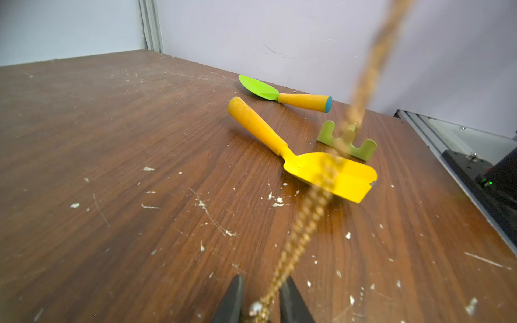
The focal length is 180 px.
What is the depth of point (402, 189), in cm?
22.4
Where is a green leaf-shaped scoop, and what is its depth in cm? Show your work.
Location: (259, 88)
Opposite edges: (242, 84), (331, 105)
Apparent size = √((331 - 242)² + (105 - 84)²) = 91 px
Physical size ≈ 18.5 cm
Distance from the camera = focal length × physical size / apparent size = 180 × 18.5 / 91 = 36.6 cm
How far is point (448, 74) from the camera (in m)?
0.407
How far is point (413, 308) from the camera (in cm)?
12.5
